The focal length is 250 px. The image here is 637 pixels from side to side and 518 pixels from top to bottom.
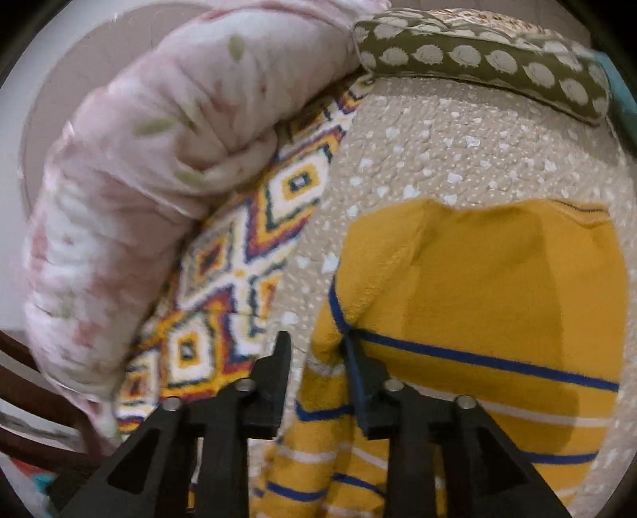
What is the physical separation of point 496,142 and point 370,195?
16.2 centimetres

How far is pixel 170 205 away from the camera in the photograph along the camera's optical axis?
258 millimetres

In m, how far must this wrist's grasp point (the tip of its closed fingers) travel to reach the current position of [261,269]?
0.131

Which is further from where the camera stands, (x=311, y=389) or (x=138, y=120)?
(x=138, y=120)

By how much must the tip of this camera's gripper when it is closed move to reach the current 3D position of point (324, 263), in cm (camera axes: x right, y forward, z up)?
(0.8, 8.0, 4.4)

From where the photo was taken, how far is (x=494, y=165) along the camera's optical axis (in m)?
0.174

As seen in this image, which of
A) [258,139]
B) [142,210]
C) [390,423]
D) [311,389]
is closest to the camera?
[390,423]

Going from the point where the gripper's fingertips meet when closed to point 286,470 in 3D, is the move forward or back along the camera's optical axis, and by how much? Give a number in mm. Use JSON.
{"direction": "back", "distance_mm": 34}

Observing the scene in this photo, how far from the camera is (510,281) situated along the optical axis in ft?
0.369

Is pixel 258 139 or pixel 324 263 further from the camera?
pixel 258 139

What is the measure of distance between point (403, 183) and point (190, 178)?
0.217 m

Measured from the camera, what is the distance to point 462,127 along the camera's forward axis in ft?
0.668

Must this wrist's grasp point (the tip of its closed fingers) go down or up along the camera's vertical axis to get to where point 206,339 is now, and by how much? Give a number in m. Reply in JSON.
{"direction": "down", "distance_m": 0.035}

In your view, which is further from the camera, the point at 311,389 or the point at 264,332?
the point at 264,332

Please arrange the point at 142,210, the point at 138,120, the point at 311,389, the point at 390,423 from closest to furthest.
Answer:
the point at 390,423
the point at 311,389
the point at 138,120
the point at 142,210

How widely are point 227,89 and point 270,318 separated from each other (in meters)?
0.251

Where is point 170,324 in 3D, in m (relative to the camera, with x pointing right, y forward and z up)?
(-0.187, 0.273, -0.066)

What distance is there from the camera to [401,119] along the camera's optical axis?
24.3 centimetres

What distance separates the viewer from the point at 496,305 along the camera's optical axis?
0.359 feet

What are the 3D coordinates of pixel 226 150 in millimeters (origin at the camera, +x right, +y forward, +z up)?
(-109, 262, 153)

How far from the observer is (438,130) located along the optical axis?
215 mm

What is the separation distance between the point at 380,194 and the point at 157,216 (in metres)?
0.262

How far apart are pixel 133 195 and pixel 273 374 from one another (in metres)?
0.262

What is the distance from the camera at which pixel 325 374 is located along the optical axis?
11.3 centimetres

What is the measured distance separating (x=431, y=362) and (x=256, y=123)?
31.4cm

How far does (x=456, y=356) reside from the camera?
0.107 meters

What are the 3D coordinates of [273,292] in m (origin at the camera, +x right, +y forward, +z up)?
(-0.038, 0.224, -0.018)
